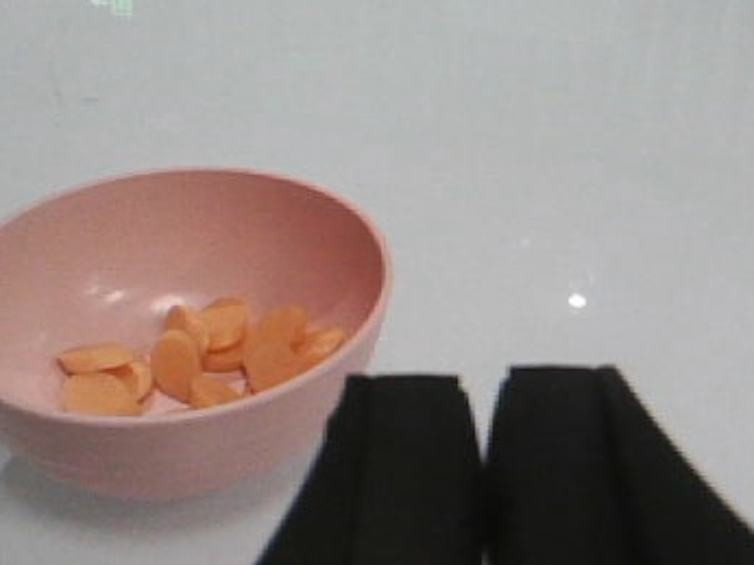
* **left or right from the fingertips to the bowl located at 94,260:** Left
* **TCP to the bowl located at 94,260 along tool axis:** 24.2cm
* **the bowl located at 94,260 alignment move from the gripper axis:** Left: 13.2cm, then down: 9.5cm
